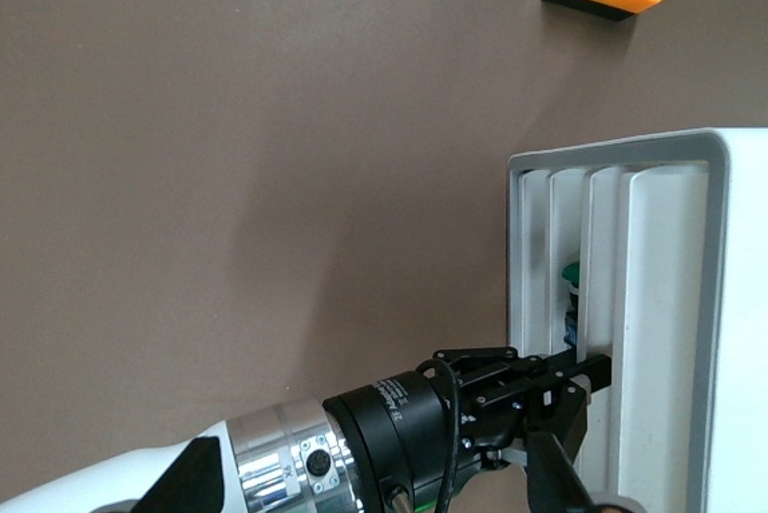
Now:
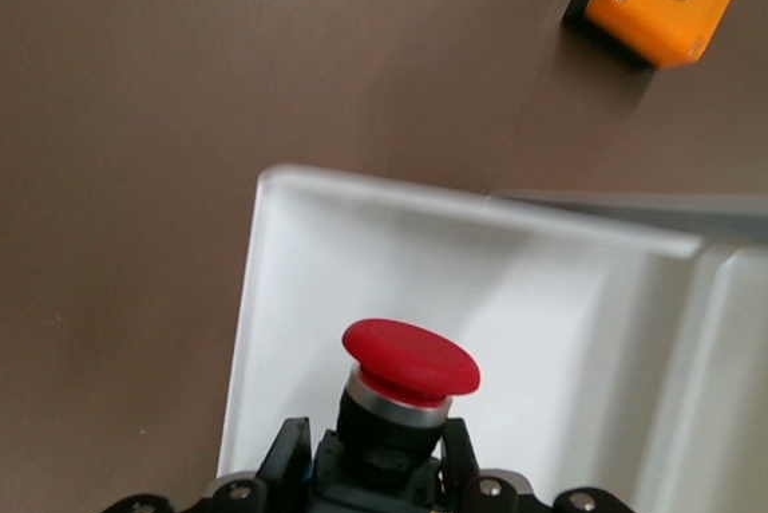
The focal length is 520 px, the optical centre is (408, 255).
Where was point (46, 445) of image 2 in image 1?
[226, 407]
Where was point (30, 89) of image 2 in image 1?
[164, 161]
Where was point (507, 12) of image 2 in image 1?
[493, 5]
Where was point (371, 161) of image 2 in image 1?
[409, 153]
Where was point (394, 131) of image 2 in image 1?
[422, 125]
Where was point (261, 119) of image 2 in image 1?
[321, 142]
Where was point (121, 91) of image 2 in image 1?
[221, 147]
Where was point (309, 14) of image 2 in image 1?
[338, 53]
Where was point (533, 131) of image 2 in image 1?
[537, 95]
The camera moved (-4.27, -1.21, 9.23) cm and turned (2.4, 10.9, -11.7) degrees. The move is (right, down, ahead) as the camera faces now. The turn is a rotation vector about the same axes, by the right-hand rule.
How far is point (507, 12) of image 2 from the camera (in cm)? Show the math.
In image 1: (493, 5)
Lens distortion: small
Without the rotation = (493, 5) rotated by (-2.4, -10.9, 11.7) degrees = (438, 48)
Parallax in x = 438 − 507 = -69 px
Pixels from centre = 438 − 408 = 30 px
Depth = (focal length × move right − pixels from centre × move ahead) / parallax = (520 × (-4.27) − 30 × 9.23) / (-69) = (-2220.4 − 276.9) / (-69) = -2497.3 / (-69) = 36.2 cm
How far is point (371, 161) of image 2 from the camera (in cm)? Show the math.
In image 1: (409, 153)
Lens distortion: small
Without the rotation = (409, 153) rotated by (-2.4, -10.9, 11.7) degrees = (329, 166)
Parallax in x = 329 − 371 = -42 px
Pixels from centre = 329 − 408 = -79 px
Depth = (focal length × move right − pixels from centre × move ahead) / parallax = (520 × (-4.27) − (-79) × 9.23) / (-42) = (-2220.4 − (-729.17)) / (-42) = -1491.23 / (-42) = 35.5 cm
